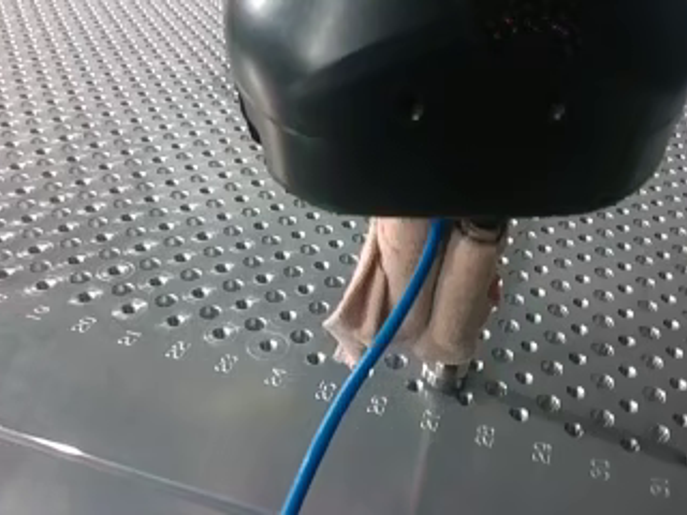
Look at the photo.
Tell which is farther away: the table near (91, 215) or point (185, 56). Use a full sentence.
In terms of distance to the camera, between the table near (91, 215) and point (185, 56) the larger belongs to point (185, 56).
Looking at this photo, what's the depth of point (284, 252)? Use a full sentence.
Seen from the camera, point (284, 252) lies at a depth of 31.3 cm.
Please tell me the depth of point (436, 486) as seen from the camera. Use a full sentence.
The depth at point (436, 486) is 20.7 cm.
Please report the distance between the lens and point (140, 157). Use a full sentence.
In this image, the depth of point (140, 157) is roughly 38.1 cm.
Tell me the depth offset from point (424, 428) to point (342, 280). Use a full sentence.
The depth of point (342, 280) exceeds that of point (424, 428) by 7.0 cm.
